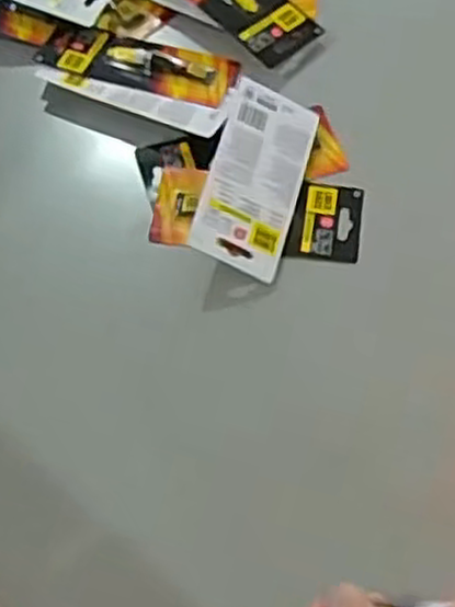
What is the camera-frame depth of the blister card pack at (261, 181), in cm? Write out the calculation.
Edges: (282, 95), (228, 266)
True span parallel to the image plane ≈ 13.4 cm
Span in the image = √((282 − 228)² + (266 − 95)²) = 179 px
Focal length ≈ 800 px
Distance = focal length × true span / span in the image = 800 × 13.4 / 179 = 59.9 cm
